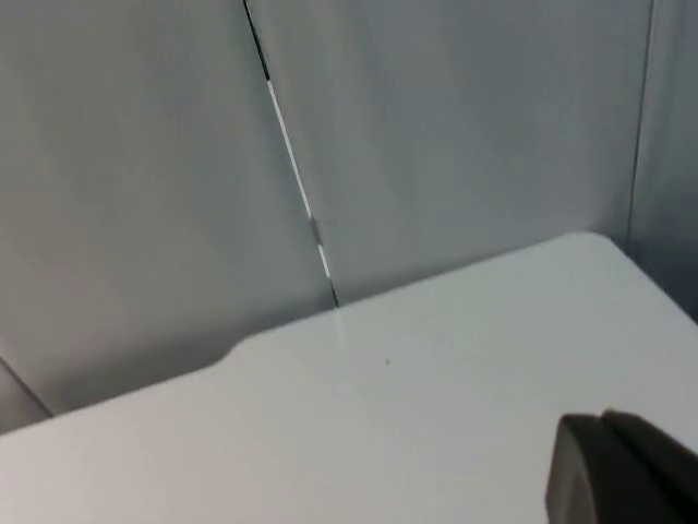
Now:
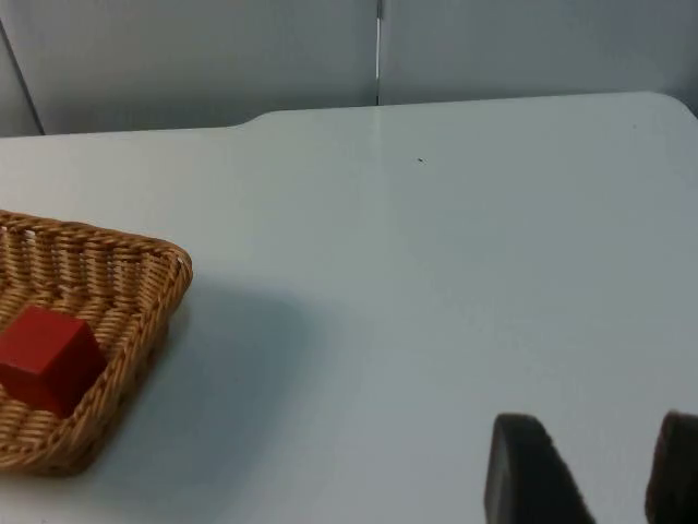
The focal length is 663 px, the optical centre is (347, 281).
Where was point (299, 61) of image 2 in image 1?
[257, 290]
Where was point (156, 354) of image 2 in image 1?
out of view
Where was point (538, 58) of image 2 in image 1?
[466, 232]
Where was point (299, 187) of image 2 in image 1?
[285, 422]
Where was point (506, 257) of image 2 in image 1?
[485, 460]
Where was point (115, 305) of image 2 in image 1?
out of view
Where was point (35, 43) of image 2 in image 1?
[18, 342]
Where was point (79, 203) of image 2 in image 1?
[93, 494]
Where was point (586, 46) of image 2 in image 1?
[505, 213]
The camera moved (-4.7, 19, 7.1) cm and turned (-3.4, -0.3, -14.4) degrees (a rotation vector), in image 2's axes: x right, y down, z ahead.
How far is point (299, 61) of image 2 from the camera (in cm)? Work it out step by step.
Same point in image 1: (257, 290)
Lens distortion: small
Without the rotation = (257, 290) rotated by (3.4, 0.3, 14.4) degrees = (266, 229)
Disparity in y = 229 − 61 = 168 px
Pixels from centre = 229 − 281 = -52 px
Depth = (focal length × move down − pixels from centre × move ahead) / disparity = (663 × 19 − (-52) × 7.1) / 168 = (12597 − (-369.2)) / 168 = 12966.2 / 168 = 77.2 cm
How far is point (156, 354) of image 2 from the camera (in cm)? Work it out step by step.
Same point in image 1: out of view, so can't triangulate
Depth ≈ 51.6 cm
